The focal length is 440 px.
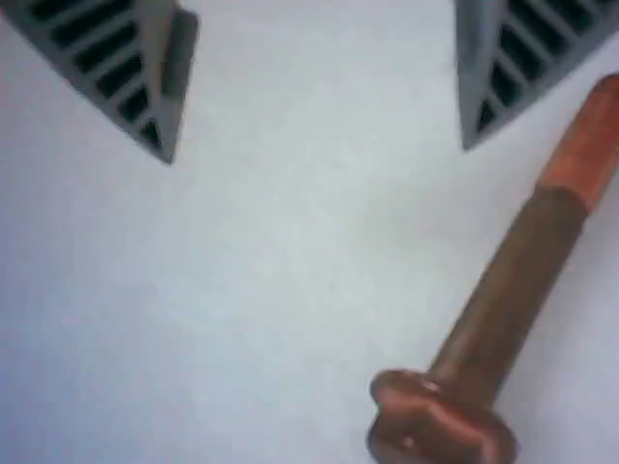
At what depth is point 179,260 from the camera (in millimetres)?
165

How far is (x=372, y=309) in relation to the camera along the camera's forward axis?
0.192 m

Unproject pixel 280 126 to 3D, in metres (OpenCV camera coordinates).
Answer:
(-0.006, -0.033, 0.144)

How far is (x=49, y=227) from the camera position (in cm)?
15.1

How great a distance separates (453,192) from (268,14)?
92 mm

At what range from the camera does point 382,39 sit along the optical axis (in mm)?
135

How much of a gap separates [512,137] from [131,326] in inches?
6.38

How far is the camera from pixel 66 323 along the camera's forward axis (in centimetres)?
17.1

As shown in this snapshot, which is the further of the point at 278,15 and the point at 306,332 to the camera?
the point at 306,332

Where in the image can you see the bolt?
(503, 320)

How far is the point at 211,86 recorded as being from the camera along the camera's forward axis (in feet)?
0.443

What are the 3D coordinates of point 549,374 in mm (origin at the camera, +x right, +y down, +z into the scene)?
(129, 76, 227)

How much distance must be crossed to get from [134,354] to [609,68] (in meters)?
0.209

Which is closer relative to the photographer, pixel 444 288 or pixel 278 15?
pixel 278 15

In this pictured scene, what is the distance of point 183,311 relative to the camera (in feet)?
0.580

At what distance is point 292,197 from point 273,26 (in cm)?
5.7

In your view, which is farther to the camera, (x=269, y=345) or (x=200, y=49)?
(x=269, y=345)

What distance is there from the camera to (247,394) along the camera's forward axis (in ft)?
0.679
